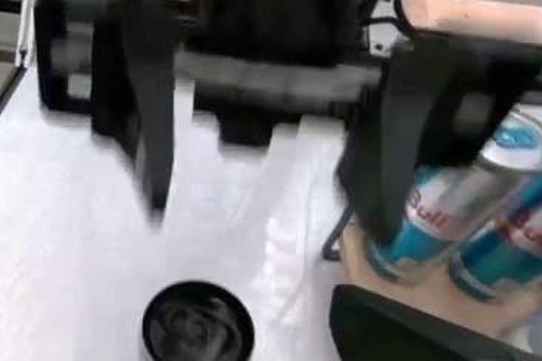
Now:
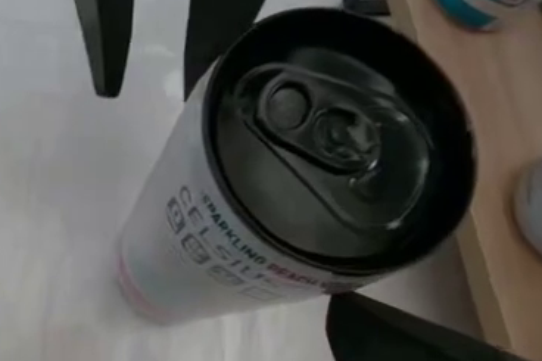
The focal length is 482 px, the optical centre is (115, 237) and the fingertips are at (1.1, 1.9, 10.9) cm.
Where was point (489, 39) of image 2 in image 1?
[402, 288]
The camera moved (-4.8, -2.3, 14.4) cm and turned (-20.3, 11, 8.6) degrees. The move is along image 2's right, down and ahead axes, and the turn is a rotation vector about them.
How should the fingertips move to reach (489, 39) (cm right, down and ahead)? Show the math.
In image 1: (402, 288)
Lens distortion: small
Without the rotation = (402, 288) rotated by (20.3, -11, -8.6) degrees = (288, 82)
Parallax in x = 288 - 489 = -201 px
Pixels from centre = 288 - 115 = 173 px
Depth = (focal length × move right - pixels from centre × move ahead) / parallax = (482 × (-4.8) - 173 × 14.4) / (-201) = (-2313.6 - 2491.2) / (-201) = -4804.8 / (-201) = 23.9 cm
Right of the camera ≈ 18.9 cm
Down from the camera ≈ -10.0 cm
Offset = (right, down, depth) - fingertips = (18.9, -10.0, 23.9) - (1.1, 1.9, 10.9) = (17.8, -11.9, 13.0) cm
Between the fingers? no
